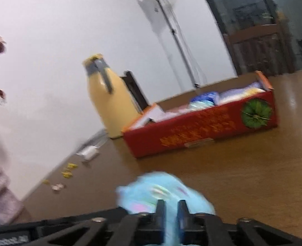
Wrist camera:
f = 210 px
Input: What's the distance from my viewpoint to the tall yellow thermos jug seen at 107,99 (centimeters)?
Output: The distance from the camera to the tall yellow thermos jug seen at 107,99 is 71.2 centimeters.
Input: Which one is deeper in the image, the surface at 129,111 or the surface at 199,72?
Output: Of the surface at 199,72 and the surface at 129,111, the more remote from the camera is the surface at 199,72.
Input: distance camera the surface at 11,231
Report lengths in centimeters.
Output: From where the picture was taken, the surface at 11,231 is about 14.1 centimeters away.
Input: Find the depth of the surface at 111,181. Report lengths in centimeters.
Output: In camera coordinates, the surface at 111,181 has a depth of 42.5 centimeters.
